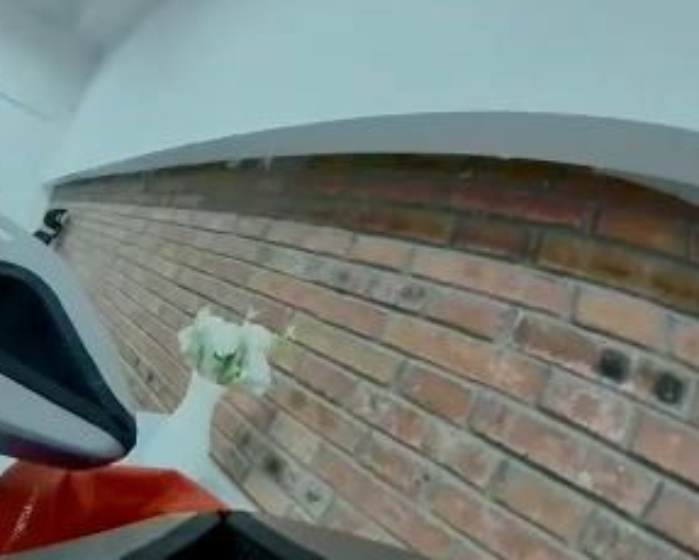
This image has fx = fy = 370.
Relative to the camera, the spot at pixel (x=459, y=322) sits at a depth of 542 millimeters.
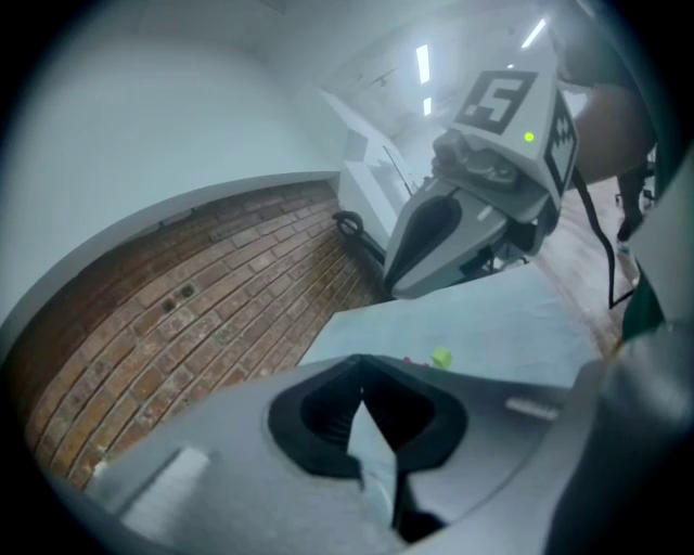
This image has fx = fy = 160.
Relative to the camera, the green block @ (x=441, y=358) sits at a depth of 281 millimeters.
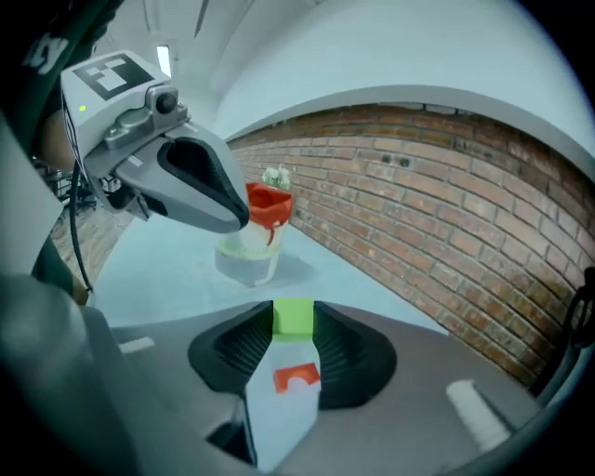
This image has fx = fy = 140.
Relative to the camera, the spot at pixel (x=271, y=194) sits at a depth of 363 millimeters.
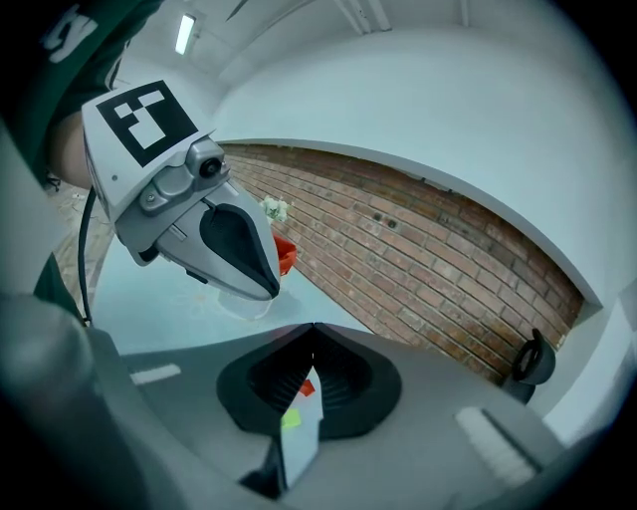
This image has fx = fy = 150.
Relative to the camera, the red block @ (x=309, y=387) sits at a depth of 248 millimeters.
